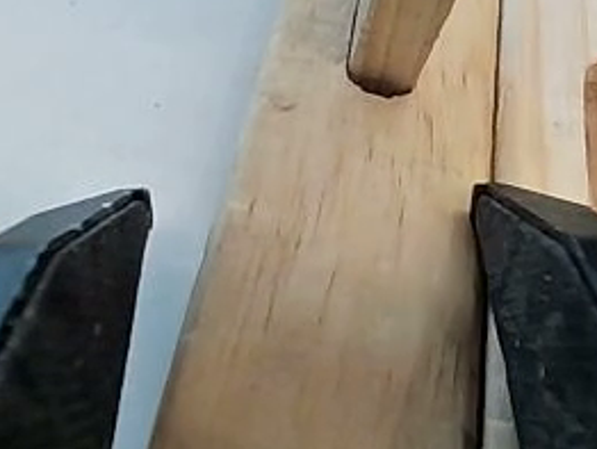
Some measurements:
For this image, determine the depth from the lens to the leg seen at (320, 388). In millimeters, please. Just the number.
88
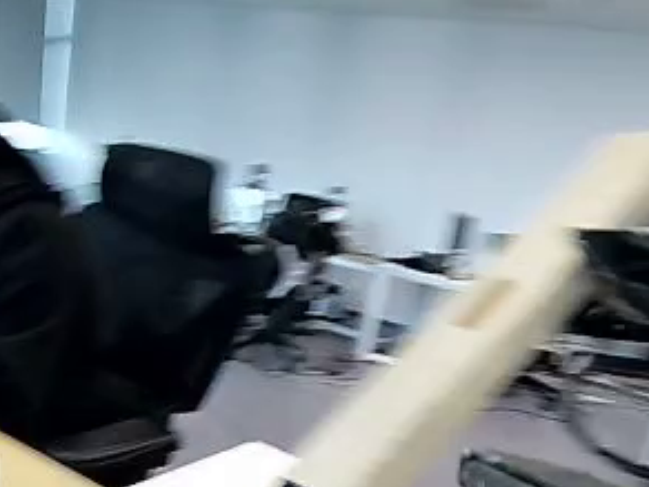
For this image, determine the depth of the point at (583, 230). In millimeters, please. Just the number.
316
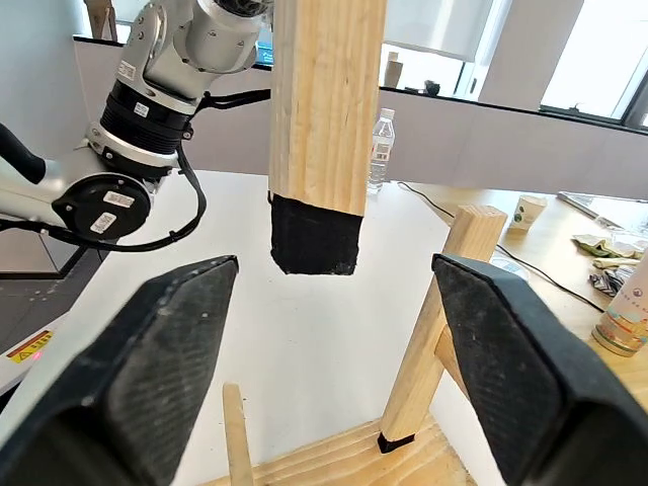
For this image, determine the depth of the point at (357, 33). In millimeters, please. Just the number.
99
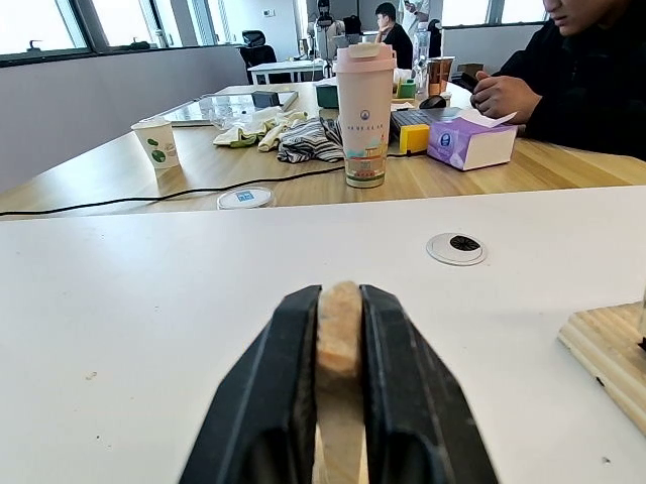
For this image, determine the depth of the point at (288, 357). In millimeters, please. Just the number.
63
